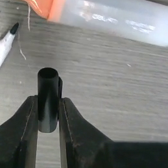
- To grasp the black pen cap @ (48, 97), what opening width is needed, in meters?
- 0.012 meters, roughly.
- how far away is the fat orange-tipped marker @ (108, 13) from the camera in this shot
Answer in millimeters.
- 136 millimeters or so.
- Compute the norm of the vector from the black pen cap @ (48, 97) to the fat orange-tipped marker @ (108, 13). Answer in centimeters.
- Estimated: 5.5 centimeters.
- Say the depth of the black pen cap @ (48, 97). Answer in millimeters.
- It's about 136 millimeters away.
